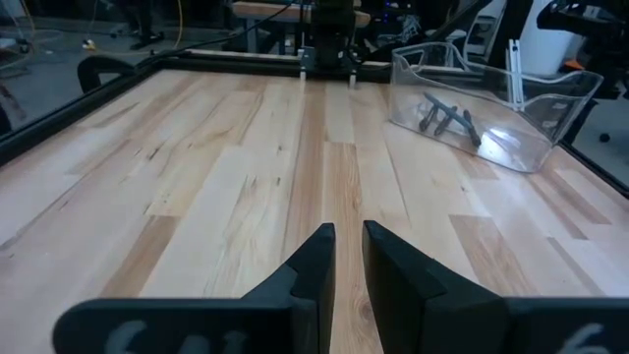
Distance between point (76, 140) and point (542, 117) please
Measure in centimetres. -> 61.5
Which of these two is further from the camera: point (153, 37), point (150, 123)? -> point (153, 37)
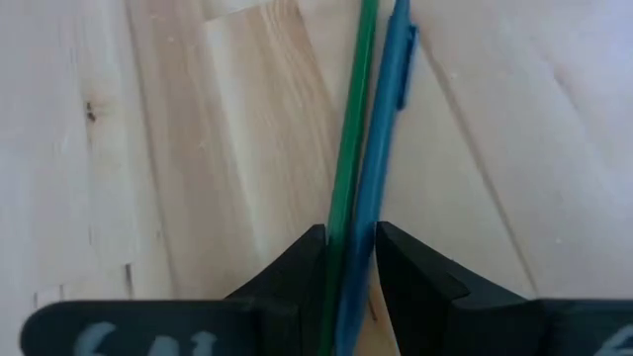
Distance between point (406, 26) and point (381, 329) please
Measure in centimetres. -> 11.7
Which of these two is further from the camera: point (414, 294), point (359, 76)? -> point (359, 76)
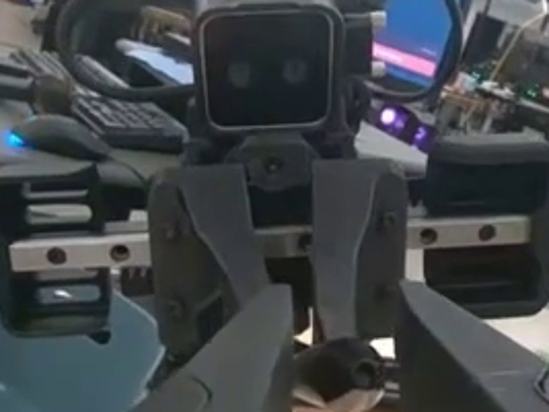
Distance between point (147, 116) and point (280, 93) please
Measure in centimetres. -> 84.5
Which of these two is further from the camera: point (245, 384), point (147, 116)? -> point (147, 116)
